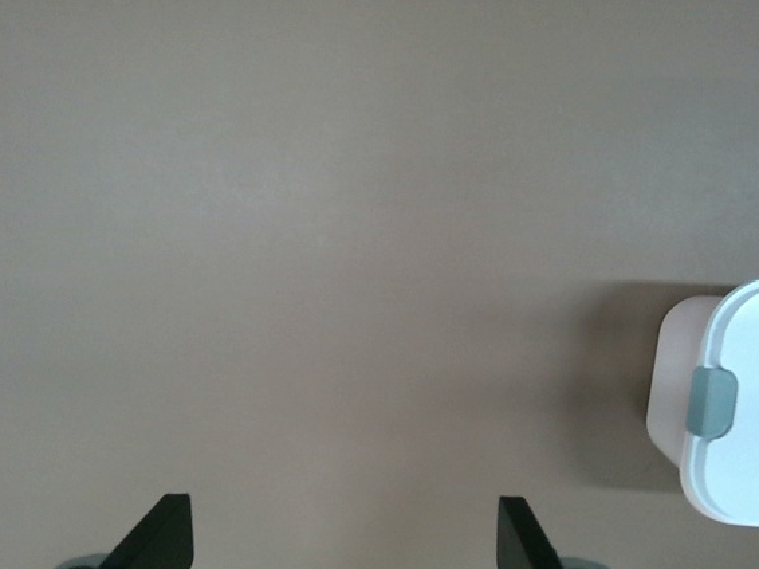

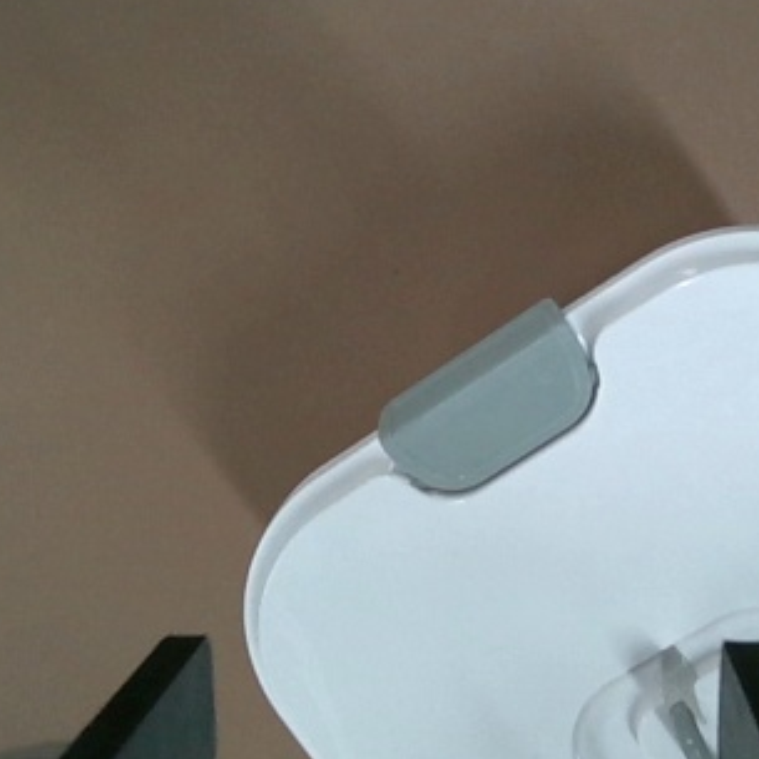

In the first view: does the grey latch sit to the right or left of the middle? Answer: Right
